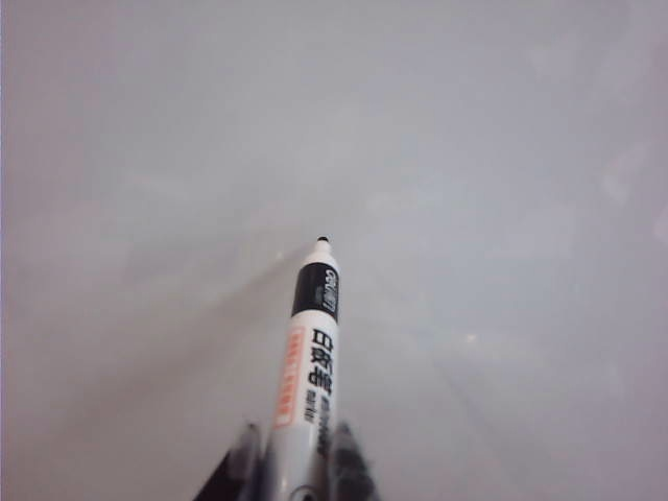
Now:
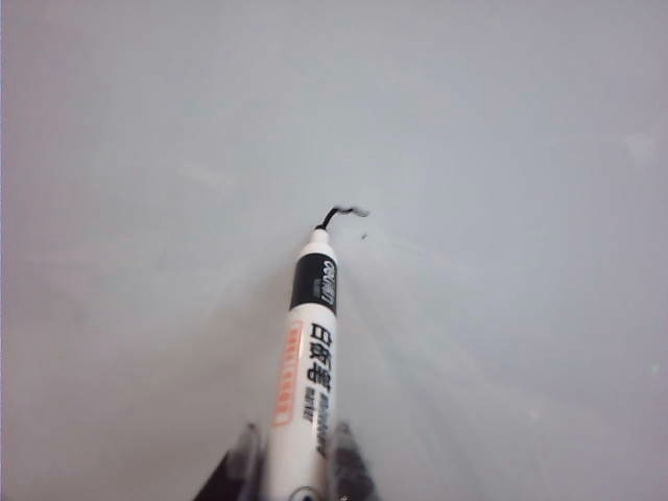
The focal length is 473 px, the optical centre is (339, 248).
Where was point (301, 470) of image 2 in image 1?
moved
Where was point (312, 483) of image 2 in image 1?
moved
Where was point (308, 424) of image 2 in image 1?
moved
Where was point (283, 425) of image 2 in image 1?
moved
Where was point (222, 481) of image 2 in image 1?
on the gripper
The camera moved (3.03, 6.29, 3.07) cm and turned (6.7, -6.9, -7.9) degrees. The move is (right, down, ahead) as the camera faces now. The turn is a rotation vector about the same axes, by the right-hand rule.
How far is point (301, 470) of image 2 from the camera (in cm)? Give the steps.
Same point in image 1: it moved, so can't triangulate
Depth ≈ 9.1 cm
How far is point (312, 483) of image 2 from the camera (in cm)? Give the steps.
Same point in image 1: it moved, so can't triangulate
Depth ≈ 8.8 cm
